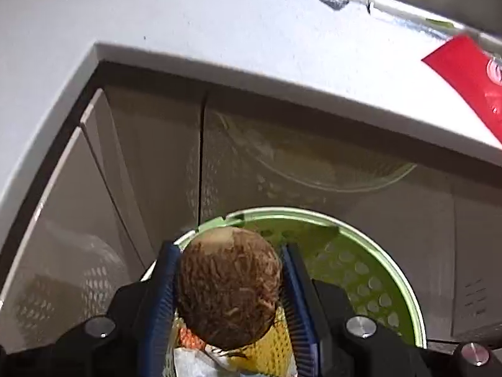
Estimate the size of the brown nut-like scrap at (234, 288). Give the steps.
Actual span ≈ 2.8 cm
Endpoints: (178, 286), (279, 291)
Apparent span = √((279 - 178)² + (291 - 286)²) = 101 px
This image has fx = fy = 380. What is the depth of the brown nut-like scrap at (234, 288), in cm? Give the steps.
Distance = focal length · actual span / apparent span = 380 · 2.8 / 101 = 10.5 cm
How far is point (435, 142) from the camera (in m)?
0.226
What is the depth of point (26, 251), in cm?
21.5
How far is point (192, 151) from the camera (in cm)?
33.3
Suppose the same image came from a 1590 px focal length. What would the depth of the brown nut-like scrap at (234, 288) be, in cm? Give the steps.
Distance = focal length · actual span / apparent span = 1590 · 2.8 / 101 = 44.1 cm
